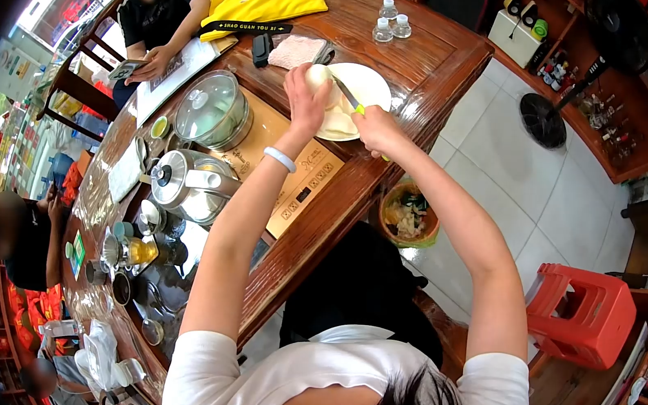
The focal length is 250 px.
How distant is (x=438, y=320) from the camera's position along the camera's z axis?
0.384 metres

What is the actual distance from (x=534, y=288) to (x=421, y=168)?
1146mm

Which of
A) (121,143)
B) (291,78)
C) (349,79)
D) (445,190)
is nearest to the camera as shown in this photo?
(445,190)

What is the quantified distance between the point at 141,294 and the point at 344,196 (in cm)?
58.3

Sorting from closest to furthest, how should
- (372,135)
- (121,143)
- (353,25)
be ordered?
(372,135) < (353,25) < (121,143)

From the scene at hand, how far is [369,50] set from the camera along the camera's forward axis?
0.477 meters

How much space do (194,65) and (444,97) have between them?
629 millimetres

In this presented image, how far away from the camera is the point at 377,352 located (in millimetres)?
243

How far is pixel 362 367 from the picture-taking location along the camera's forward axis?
22.6cm

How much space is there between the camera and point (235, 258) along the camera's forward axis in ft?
1.006

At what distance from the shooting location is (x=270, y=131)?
1.824 feet

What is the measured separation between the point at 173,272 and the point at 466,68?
2.691 feet

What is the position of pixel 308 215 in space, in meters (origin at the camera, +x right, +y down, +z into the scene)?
(-0.027, 0.024, 0.437)

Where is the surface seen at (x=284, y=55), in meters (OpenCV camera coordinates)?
(-0.092, -0.326, 0.483)

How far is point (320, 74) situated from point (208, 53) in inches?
16.16

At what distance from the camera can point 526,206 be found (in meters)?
0.924

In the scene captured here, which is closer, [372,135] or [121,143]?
[372,135]

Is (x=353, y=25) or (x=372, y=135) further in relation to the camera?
(x=353, y=25)

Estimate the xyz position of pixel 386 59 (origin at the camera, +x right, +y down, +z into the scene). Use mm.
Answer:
(128, -313, 466)

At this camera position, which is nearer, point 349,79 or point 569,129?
point 349,79

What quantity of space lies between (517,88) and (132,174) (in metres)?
1.737

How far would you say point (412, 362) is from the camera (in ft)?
0.712

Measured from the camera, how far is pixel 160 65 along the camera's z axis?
1.680 feet
